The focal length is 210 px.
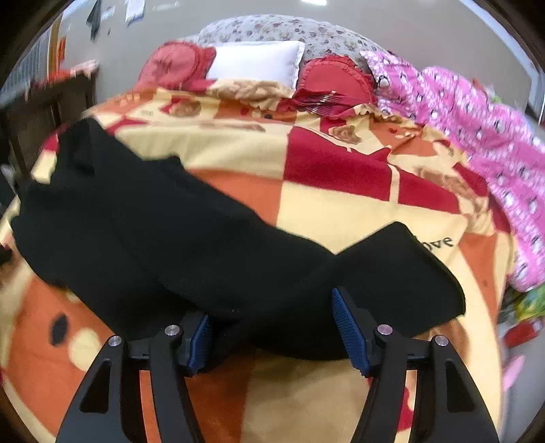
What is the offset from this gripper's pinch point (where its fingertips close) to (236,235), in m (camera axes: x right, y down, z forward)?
(-0.028, -0.036, 0.012)

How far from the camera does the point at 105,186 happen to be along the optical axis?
12.8 centimetres

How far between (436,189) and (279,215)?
0.223m

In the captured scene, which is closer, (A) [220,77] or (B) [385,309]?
(B) [385,309]

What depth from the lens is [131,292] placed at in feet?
0.327

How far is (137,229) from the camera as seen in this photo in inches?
4.74

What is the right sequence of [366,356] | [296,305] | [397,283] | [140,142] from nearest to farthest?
[366,356]
[296,305]
[397,283]
[140,142]

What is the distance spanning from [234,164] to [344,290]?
0.163m

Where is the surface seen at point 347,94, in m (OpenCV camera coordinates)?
(0.237, -0.464, 0.556)

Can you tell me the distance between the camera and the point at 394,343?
6.3cm

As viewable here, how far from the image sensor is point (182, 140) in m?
0.207

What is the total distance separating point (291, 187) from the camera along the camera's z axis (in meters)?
0.211

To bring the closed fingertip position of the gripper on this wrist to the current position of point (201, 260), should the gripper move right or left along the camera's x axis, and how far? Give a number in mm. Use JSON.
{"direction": "left", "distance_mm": 47}

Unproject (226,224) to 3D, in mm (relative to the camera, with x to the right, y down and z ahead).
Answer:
(-34, -7, 142)

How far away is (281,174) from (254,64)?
0.624 m

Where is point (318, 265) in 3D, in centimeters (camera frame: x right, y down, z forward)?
(2.9, 2.1, 14.1)

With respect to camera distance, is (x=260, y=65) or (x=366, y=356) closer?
(x=366, y=356)

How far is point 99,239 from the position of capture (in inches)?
4.53

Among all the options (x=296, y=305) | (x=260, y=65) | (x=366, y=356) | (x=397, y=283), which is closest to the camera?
(x=366, y=356)

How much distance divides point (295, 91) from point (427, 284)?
26.31 inches

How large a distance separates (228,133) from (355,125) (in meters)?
0.532

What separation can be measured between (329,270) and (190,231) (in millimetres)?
94

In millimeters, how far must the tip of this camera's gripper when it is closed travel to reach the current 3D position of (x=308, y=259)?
32

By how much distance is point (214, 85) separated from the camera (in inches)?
20.95

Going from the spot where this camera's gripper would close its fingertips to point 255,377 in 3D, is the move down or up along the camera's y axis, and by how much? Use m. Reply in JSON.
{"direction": "down", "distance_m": 0.053}

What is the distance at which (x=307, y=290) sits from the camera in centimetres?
12.0
